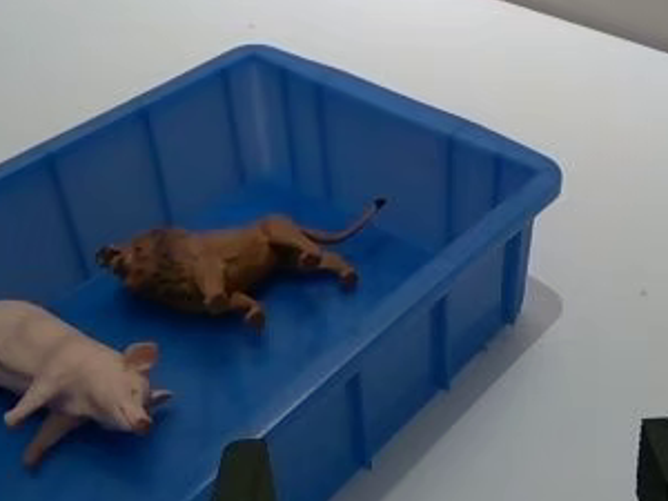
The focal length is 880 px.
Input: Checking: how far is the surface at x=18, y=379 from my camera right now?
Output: approx. 33.9 centimetres
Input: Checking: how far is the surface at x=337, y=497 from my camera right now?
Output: approx. 31.2 centimetres
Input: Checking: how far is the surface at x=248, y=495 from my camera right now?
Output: approx. 15.8 centimetres
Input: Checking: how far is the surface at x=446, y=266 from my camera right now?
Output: approx. 29.8 centimetres
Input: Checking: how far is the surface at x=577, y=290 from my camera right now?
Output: approx. 38.5 centimetres
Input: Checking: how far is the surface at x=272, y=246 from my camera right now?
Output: approx. 38.6 centimetres
